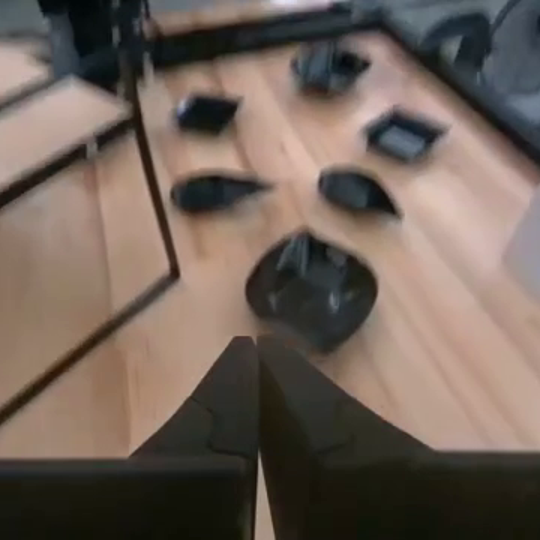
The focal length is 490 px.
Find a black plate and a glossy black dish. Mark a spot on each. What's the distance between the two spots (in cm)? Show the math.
Black plate: pixel (311, 284), depth ≈ 32.9 cm
Glossy black dish: pixel (204, 111), depth ≈ 51.6 cm
Gap across the image ≈ 19.4 cm
Depth gap = 51.6 − 32.9 = 18.7 cm
Total distance = √(gap across the image² + depth gap²) = √(19.4² + 18.7²) = 26.9 cm
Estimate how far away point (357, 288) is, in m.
0.326
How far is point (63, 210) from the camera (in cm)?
44.2
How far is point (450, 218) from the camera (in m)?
0.398
